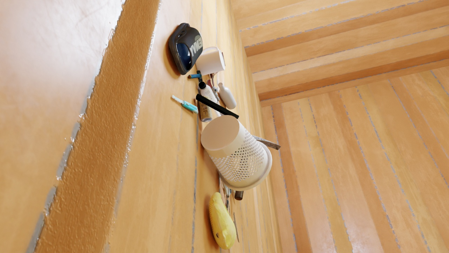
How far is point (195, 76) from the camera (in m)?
1.060
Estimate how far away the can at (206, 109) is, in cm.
105.9
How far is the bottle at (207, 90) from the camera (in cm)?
112.4
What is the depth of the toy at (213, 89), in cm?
127.0
